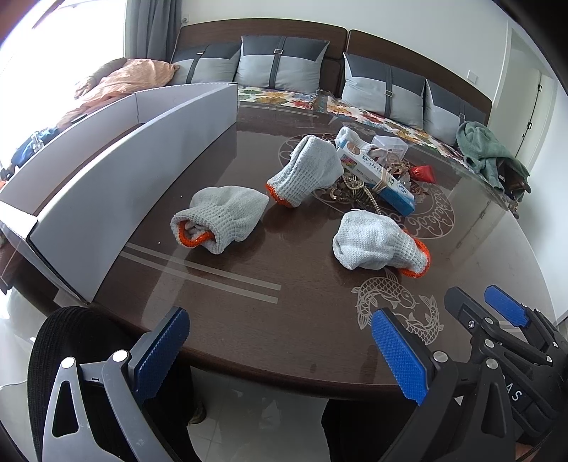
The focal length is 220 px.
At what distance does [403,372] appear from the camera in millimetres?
69

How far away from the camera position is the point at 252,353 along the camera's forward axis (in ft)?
0.505

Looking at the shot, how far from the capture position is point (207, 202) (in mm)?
197

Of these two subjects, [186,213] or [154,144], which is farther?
[154,144]

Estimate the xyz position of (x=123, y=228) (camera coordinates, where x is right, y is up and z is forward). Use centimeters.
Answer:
(-16.8, 2.0, 19.4)

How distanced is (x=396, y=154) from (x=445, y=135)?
3.954ft

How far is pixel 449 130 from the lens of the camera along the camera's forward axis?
958 mm

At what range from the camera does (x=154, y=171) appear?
22.6 cm

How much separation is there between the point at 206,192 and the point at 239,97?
1004mm

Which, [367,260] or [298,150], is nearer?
[367,260]

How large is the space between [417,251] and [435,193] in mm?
275

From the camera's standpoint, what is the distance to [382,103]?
990 millimetres

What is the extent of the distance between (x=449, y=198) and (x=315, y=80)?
3.875 feet

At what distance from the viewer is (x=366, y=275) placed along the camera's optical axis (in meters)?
0.212

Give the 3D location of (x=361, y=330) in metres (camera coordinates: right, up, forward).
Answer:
(0.074, -0.074, 0.173)

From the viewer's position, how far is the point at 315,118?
53.7cm

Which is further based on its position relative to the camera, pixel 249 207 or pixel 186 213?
pixel 249 207

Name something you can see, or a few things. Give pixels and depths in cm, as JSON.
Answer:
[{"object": "gray container", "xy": [117, 199], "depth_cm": 17.5}]
